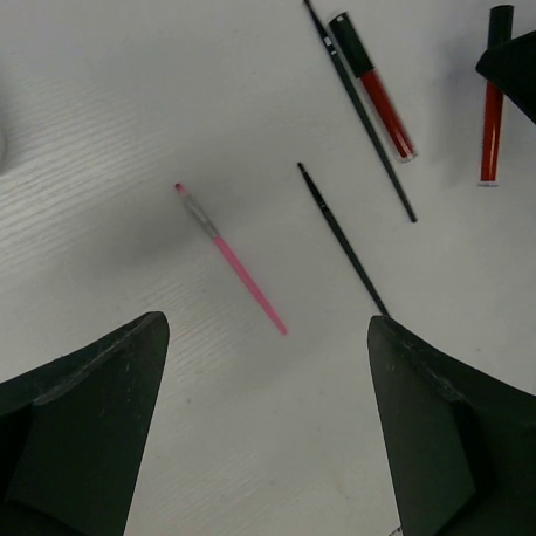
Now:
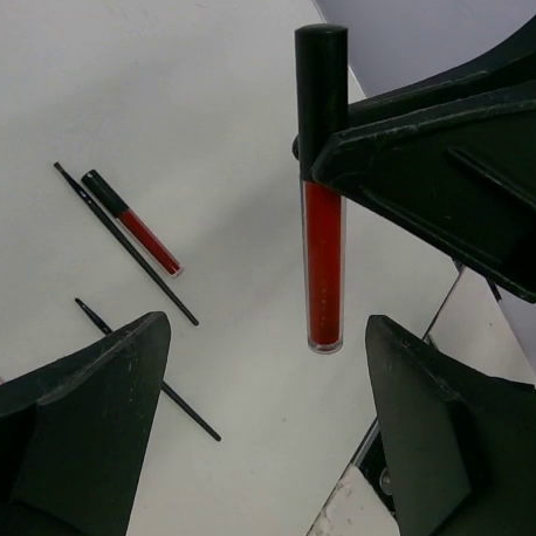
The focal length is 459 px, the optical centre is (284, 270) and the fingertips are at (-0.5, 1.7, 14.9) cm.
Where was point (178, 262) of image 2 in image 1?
[412, 145]
